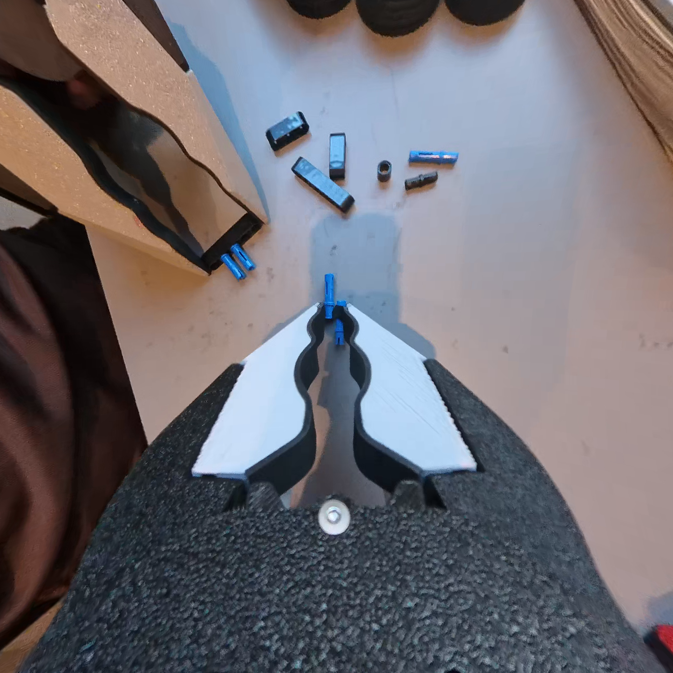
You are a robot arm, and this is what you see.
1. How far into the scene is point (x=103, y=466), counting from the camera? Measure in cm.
20.9 cm
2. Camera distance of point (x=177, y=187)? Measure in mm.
169 mm
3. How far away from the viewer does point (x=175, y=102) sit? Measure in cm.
11.3 cm
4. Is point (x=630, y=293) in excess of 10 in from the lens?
no
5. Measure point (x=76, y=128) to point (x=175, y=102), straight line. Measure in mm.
126 mm
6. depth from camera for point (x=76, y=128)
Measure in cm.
17.9 cm
